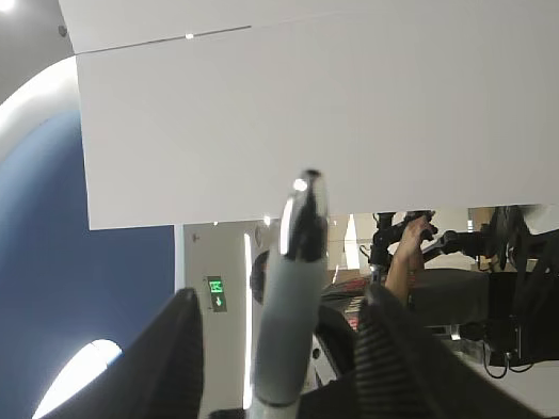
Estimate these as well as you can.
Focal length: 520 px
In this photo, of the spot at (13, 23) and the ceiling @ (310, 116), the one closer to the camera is the ceiling @ (310, 116).
